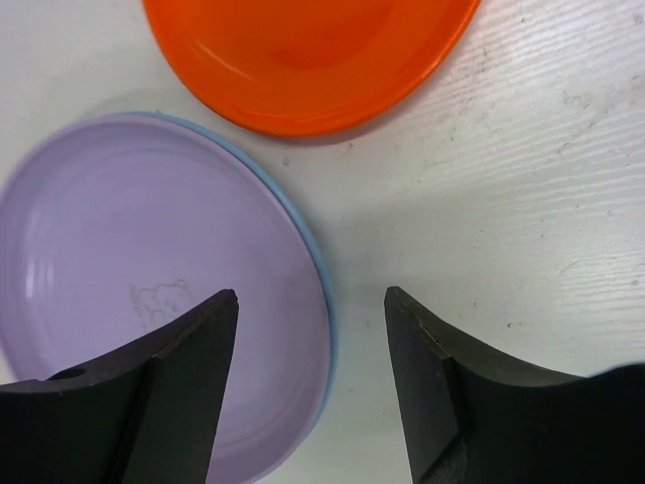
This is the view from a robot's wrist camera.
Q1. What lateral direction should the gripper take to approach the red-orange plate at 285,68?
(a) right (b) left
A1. (b) left

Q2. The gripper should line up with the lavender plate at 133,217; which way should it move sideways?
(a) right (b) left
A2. (b) left

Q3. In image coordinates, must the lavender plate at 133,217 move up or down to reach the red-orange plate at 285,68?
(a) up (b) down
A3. (a) up

